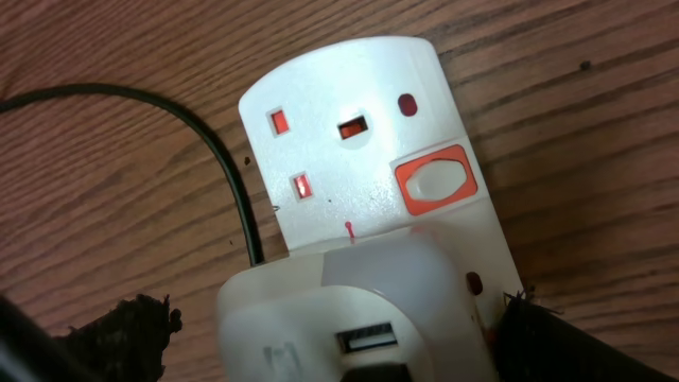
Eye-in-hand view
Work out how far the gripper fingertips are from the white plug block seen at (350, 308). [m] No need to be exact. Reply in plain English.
The distance separating the white plug block seen at (350, 308) from the fingertips is 0.02 meters.
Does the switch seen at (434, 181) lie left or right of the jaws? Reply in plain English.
To reach the switch seen at (434, 181), the hand has to go right.
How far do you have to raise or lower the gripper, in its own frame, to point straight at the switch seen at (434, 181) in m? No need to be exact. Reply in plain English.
In gripper coordinates, the vertical delta from the gripper's pointing axis to the switch seen at (434, 181) is 0.03 meters up.
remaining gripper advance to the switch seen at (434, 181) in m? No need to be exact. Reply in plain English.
Along where the gripper points, the separation between its tips and the switch seen at (434, 181) is 0.02 meters.
